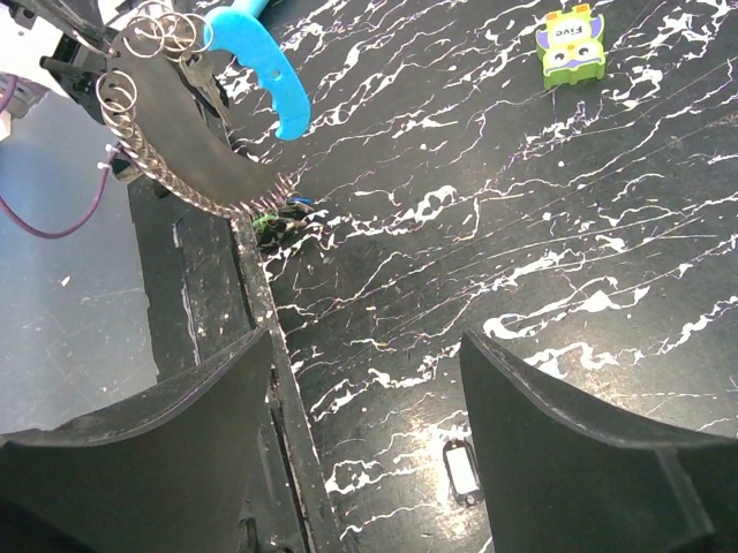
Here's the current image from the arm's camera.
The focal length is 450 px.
the spot at pixel <474, 92> / the spot at pixel <138, 410> distance (mm):
429
the spot at pixel <506, 533> range from camera (mm):
101
distance the spot at pixel <123, 82> to the spot at pixel <224, 410> (mm):
239
the spot at pixel <179, 245> camera range (mm):
516
the spot at pixel <480, 378> distance from the spot at pixel <179, 245> (mm):
469
